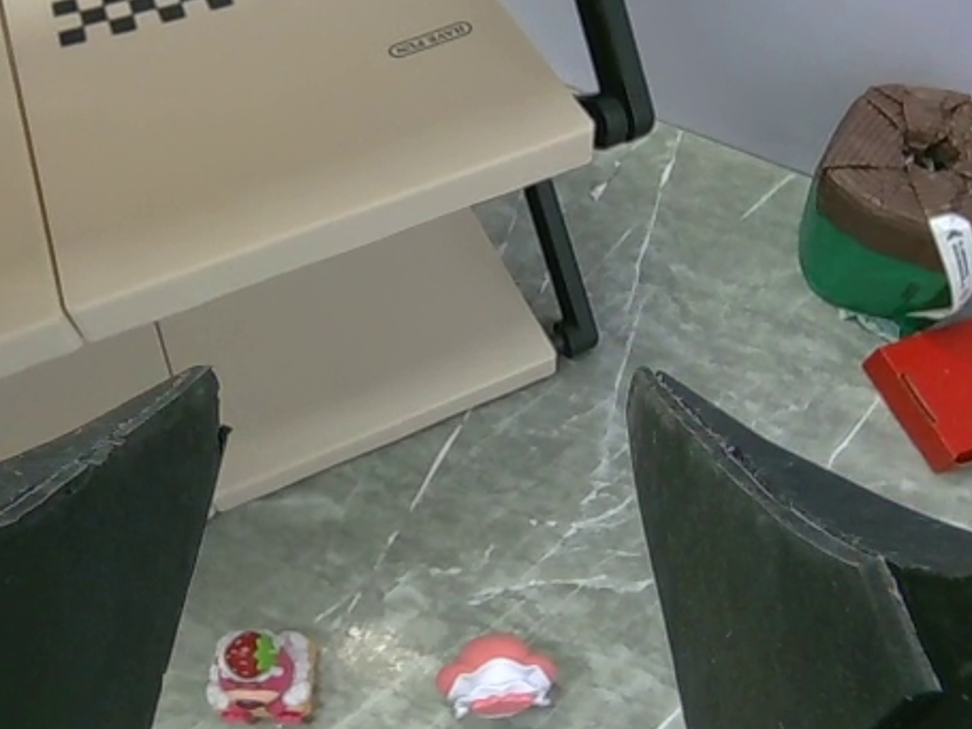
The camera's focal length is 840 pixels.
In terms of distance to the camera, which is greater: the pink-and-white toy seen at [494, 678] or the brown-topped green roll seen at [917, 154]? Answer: brown-topped green roll
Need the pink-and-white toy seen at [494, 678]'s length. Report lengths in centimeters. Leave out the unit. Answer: 5.8
